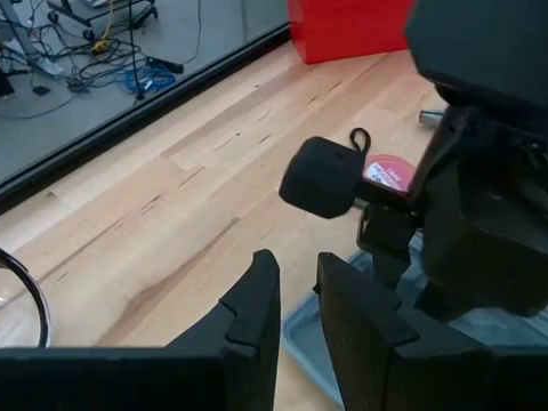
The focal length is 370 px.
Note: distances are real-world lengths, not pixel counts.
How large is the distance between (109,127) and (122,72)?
2.031m

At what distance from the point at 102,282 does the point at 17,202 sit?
143mm

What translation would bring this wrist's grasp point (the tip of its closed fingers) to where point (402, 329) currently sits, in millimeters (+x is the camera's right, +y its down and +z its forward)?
(15, 1, -46)

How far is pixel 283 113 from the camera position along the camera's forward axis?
17.10 inches

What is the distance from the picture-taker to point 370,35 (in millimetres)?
502

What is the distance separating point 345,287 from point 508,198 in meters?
0.096

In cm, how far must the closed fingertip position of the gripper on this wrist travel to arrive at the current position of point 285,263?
18.7

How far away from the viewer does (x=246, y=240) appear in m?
0.311

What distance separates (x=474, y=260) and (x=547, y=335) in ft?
0.526

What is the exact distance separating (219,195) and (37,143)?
1.780m

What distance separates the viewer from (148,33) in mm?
2527

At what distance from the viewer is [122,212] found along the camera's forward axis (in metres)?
0.337

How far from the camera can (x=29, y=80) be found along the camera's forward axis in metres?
2.147

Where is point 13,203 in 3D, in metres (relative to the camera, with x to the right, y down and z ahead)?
(-0.251, -0.002, 0.346)

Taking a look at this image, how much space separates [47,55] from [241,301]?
9.218 ft

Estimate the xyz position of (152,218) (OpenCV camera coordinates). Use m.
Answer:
(-0.110, 0.012, 0.331)

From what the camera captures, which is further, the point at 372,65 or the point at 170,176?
the point at 372,65

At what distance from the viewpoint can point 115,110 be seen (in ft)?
6.215

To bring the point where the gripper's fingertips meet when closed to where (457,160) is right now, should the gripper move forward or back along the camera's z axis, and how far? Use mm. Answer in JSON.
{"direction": "forward", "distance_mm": 53}

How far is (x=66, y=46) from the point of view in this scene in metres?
2.420

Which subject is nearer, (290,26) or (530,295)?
(530,295)

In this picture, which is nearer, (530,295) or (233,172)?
(530,295)

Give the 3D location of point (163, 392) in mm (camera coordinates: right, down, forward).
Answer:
(-11, 18, 35)

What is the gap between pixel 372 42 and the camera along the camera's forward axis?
1.672ft

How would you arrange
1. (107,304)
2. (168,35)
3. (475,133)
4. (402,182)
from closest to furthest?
(475,133) < (107,304) < (402,182) < (168,35)

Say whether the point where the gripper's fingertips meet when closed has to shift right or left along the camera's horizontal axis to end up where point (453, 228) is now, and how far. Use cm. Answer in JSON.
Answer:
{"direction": "right", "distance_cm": 5.9}

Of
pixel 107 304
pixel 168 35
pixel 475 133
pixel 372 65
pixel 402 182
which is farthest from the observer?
pixel 168 35
